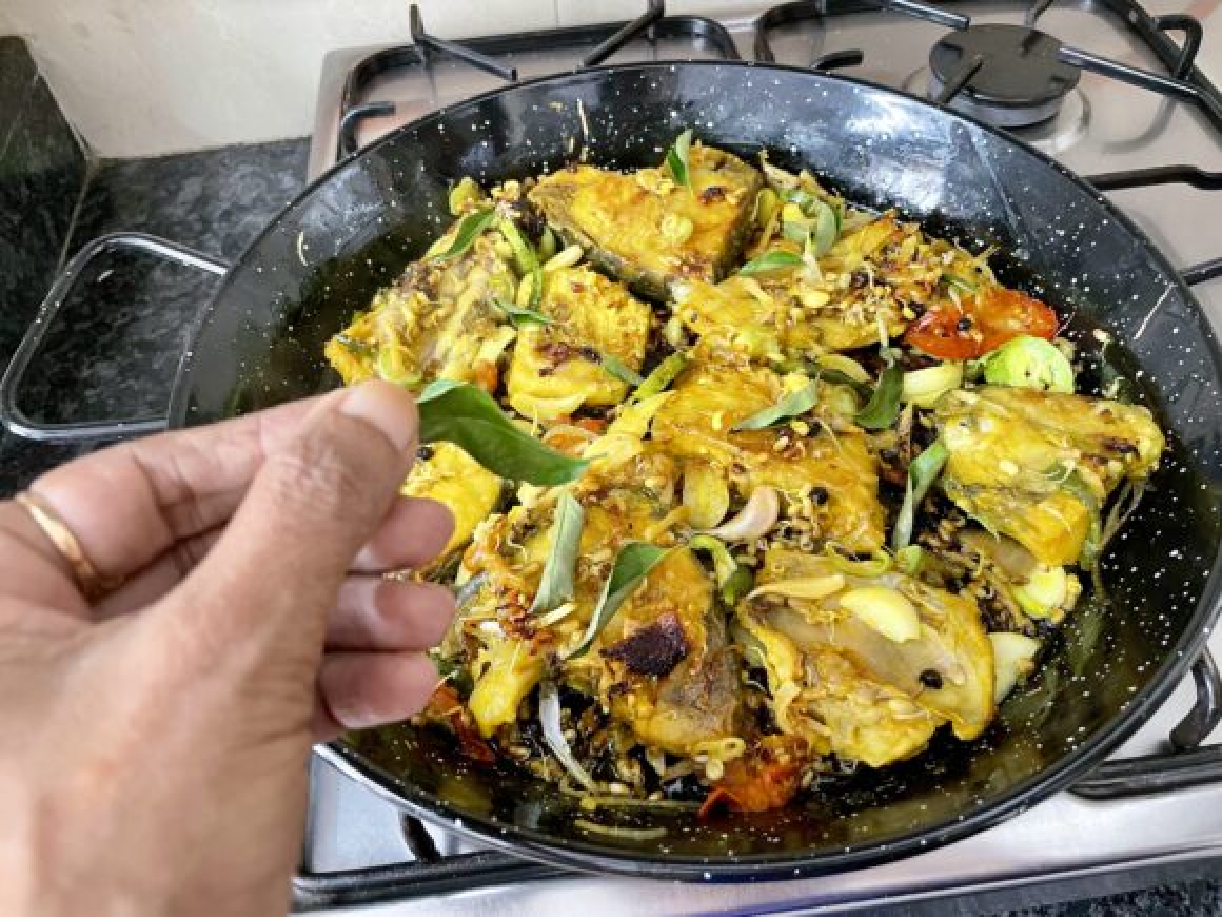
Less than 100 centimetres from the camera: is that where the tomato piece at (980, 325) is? yes
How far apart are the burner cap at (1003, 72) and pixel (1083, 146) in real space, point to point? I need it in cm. roughly 4.7 centimetres
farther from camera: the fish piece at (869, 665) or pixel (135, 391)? Pixel (135, 391) is farther.
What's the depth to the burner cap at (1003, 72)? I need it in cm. Looks like 65.9 centimetres.
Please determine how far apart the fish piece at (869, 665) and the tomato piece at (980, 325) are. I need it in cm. Just about 15.4 centimetres.
